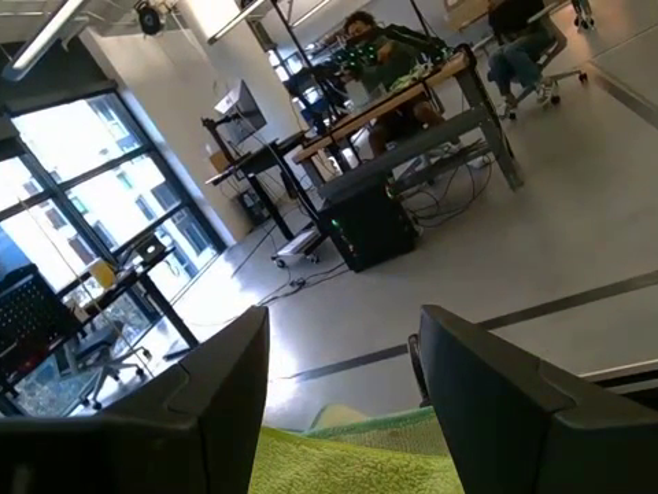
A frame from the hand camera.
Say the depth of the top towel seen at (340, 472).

18.4 cm

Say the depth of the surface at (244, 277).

419.1 cm

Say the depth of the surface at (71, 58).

445.4 cm

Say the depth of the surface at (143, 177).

483.7 cm

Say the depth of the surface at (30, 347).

224.1 cm

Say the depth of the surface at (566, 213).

231.1 cm

